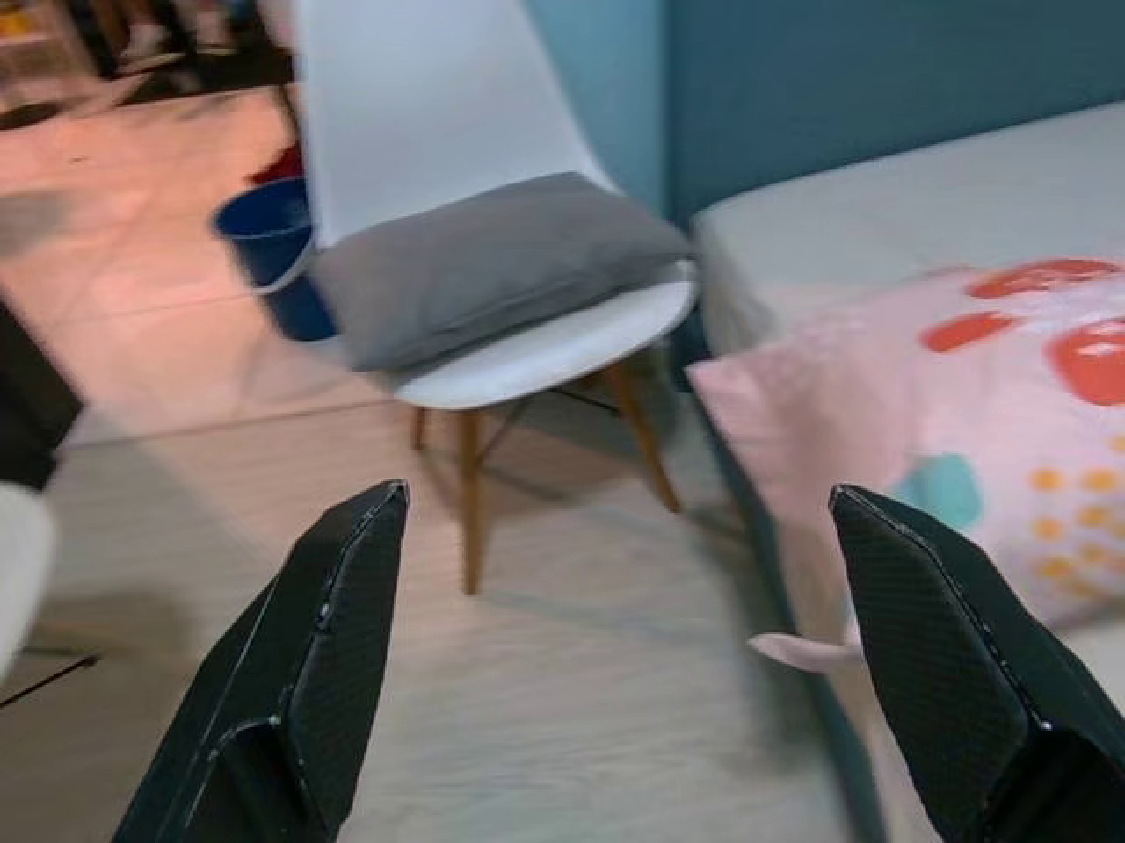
Query: What is the real-world size of the pillow at (424,285) at its longest? Use centimetres.
Result: ~38.5cm
